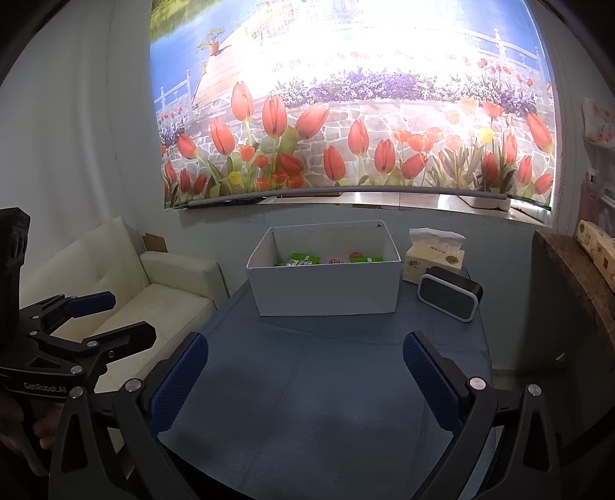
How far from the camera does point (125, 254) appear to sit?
1.06m

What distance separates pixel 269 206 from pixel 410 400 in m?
0.71

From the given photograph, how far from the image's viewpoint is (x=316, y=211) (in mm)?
735

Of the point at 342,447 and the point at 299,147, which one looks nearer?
the point at 342,447

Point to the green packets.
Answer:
(300, 261)

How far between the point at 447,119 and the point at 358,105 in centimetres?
24.6

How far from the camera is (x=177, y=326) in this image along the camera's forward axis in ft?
2.85

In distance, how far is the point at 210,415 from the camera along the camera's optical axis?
29.3 cm

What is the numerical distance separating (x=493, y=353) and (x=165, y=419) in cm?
110.8

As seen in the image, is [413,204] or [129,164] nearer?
[413,204]

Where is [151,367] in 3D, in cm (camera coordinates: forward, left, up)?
(69.7, 57.3, -38.2)

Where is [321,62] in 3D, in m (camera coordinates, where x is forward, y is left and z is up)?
(0.458, -0.050, 0.544)

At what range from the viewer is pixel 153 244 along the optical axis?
1210 millimetres

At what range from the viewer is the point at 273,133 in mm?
615

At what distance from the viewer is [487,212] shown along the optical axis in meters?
0.53

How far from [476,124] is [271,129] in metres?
0.59

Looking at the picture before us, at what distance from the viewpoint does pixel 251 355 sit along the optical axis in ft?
1.31

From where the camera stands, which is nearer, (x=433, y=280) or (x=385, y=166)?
(x=433, y=280)
